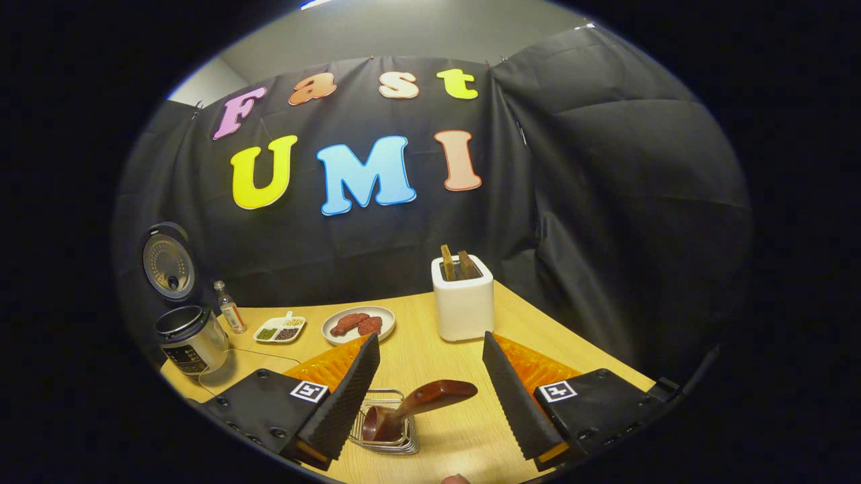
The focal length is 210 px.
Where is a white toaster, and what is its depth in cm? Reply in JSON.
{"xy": [463, 304], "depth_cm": 40.5}
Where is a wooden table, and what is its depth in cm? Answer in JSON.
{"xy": [430, 349], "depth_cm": 42.1}
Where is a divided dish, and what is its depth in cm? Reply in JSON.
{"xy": [280, 329], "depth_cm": 49.1}
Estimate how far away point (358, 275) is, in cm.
84.8
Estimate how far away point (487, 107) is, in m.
0.90
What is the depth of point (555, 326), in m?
0.40
